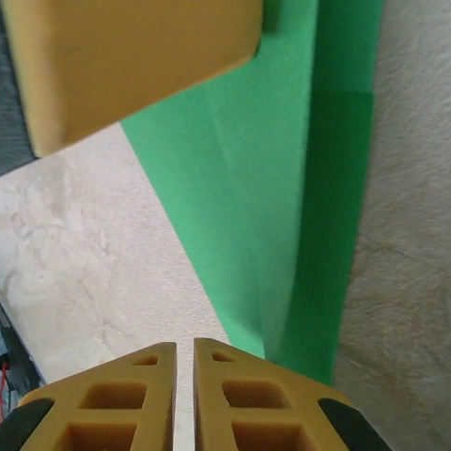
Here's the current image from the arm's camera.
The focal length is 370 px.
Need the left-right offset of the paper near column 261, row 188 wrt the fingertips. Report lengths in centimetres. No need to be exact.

right: 2

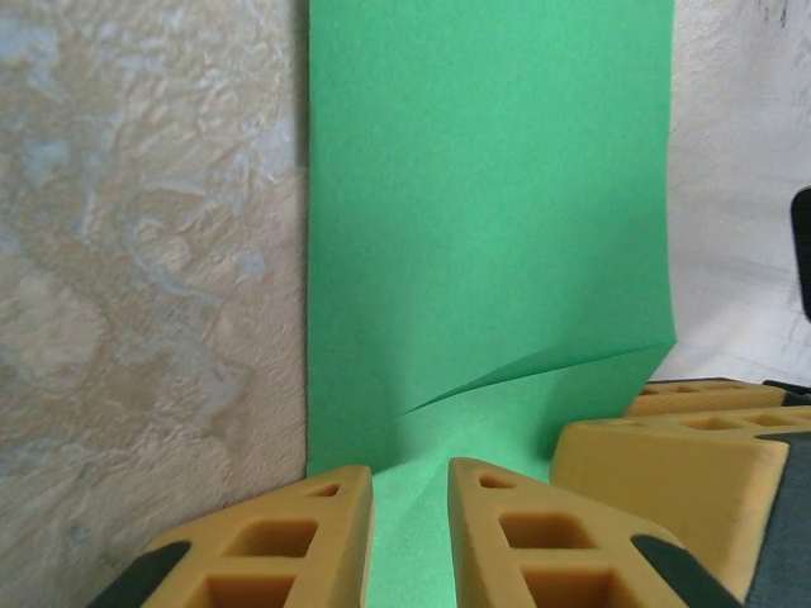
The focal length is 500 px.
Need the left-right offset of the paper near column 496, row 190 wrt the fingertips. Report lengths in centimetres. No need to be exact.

right: 2

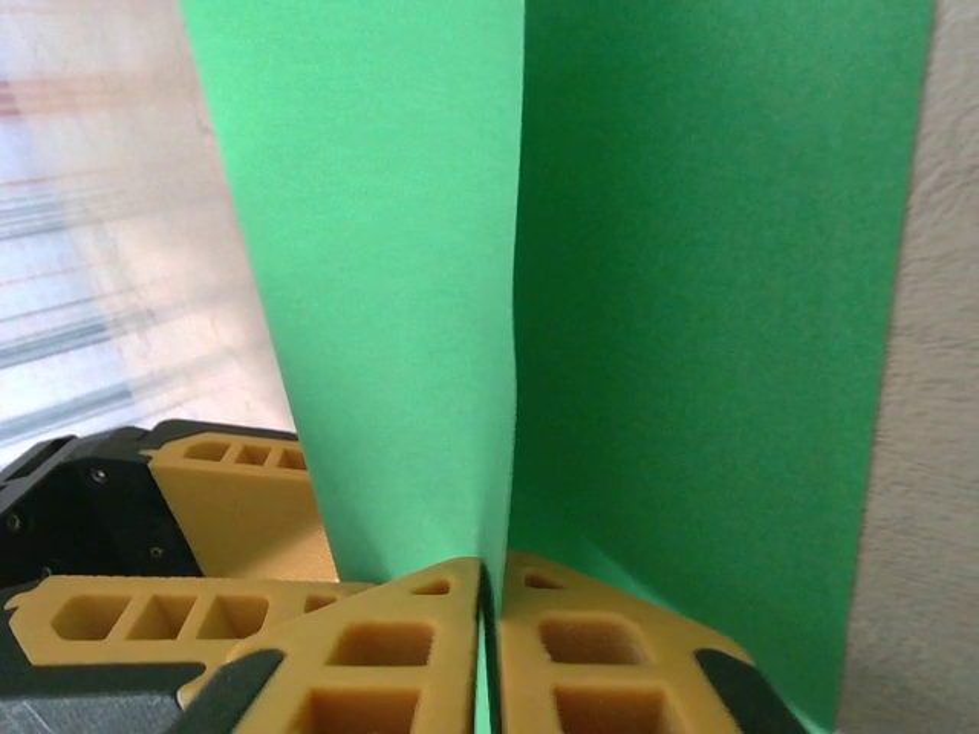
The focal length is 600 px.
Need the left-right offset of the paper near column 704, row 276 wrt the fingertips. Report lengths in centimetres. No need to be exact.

right: 2

